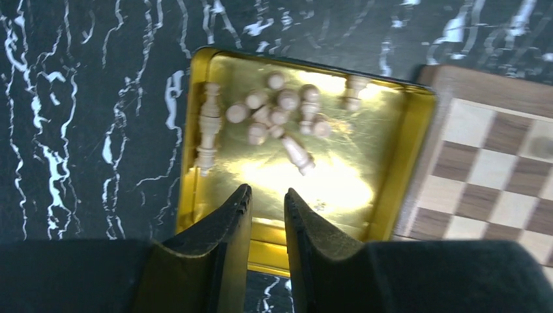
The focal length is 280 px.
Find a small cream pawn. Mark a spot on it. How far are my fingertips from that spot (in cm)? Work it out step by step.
Where the fingertips would meet: pixel (266, 192), depth ≈ 14.9 cm
Small cream pawn: pixel (300, 158), depth ≈ 23.7 cm
Ahead = object depth − fingertip depth = 23.7 − 14.9 = 8.8 cm
Right of the fingertips ≈ 2.6 cm
Down from the fingertips ≈ -1.9 cm
Straight-line distance = √(ahead² + right² + down²) = √(8.8² + 2.6² + (-1.9)²) = 9.4 cm
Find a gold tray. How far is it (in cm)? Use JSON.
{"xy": [354, 188], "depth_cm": 25.8}
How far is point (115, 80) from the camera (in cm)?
24.8
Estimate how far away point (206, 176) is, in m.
0.263
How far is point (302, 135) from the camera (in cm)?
24.7
